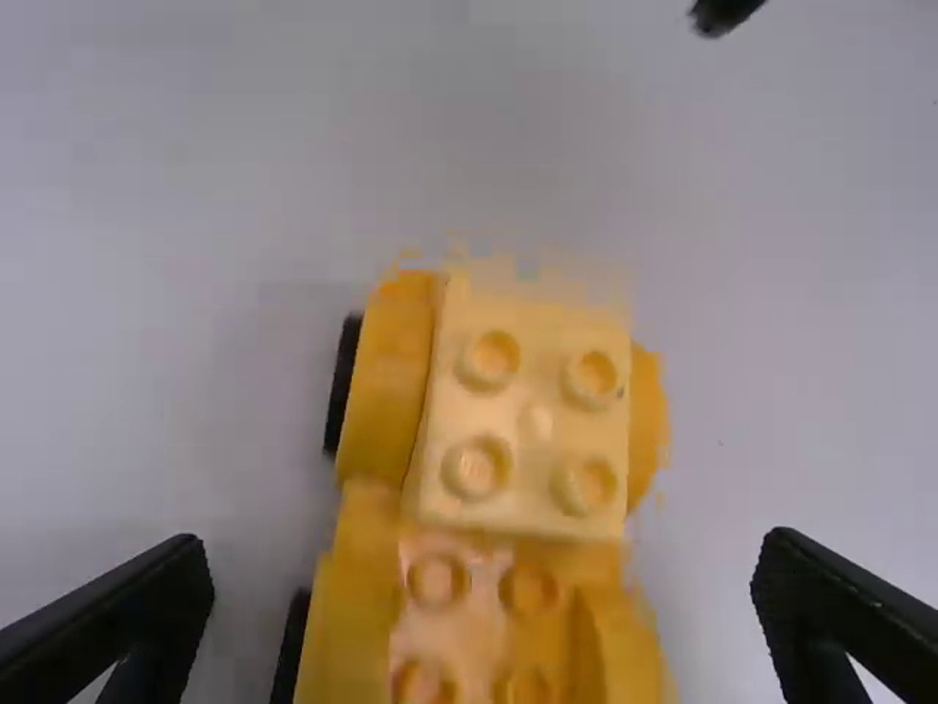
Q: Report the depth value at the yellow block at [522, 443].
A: 0.084 meters
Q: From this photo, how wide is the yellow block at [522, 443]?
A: 0.031 meters
